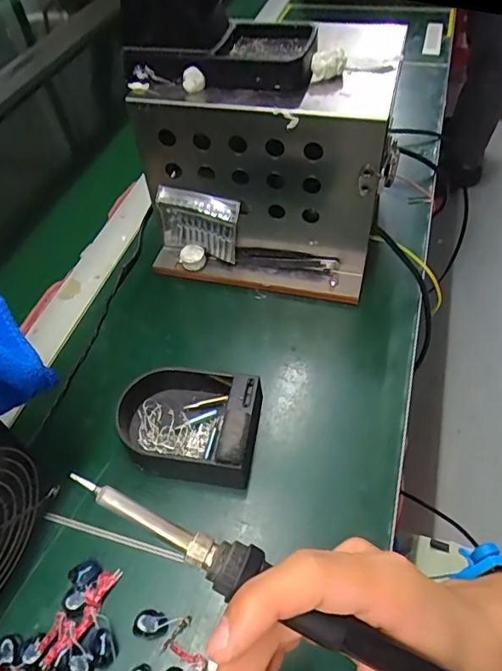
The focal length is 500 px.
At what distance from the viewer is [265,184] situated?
1.347 feet

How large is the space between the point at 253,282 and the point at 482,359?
1568 mm

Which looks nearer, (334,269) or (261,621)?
(261,621)

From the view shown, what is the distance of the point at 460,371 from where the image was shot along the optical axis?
1.770 metres

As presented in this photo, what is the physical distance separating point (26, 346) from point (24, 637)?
0.175 meters

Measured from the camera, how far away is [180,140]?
0.399m

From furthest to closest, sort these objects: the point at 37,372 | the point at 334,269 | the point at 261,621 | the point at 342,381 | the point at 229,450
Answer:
the point at 334,269
the point at 342,381
the point at 229,450
the point at 37,372
the point at 261,621

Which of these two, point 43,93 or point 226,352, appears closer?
point 226,352

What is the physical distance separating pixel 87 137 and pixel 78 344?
1.231 metres

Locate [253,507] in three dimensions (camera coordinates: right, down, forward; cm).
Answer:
(0.1, 11.9, 34.3)

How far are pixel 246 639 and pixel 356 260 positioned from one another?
345 millimetres

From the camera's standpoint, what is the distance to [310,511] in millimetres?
340

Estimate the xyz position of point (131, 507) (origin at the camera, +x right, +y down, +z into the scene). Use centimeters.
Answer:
(-4.9, 7.0, 20.2)

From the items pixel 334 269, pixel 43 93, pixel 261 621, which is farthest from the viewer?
pixel 43 93

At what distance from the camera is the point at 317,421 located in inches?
14.97

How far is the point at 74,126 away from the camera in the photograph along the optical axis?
57.57 inches

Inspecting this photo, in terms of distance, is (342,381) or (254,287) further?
(254,287)

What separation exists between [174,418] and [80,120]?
1344mm

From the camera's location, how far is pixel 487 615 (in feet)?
0.761

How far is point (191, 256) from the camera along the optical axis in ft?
1.524

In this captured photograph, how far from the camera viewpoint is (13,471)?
0.989ft

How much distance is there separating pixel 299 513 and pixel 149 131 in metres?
0.312

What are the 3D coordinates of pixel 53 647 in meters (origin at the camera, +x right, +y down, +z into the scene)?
(-0.114, 0.180, 0.287)
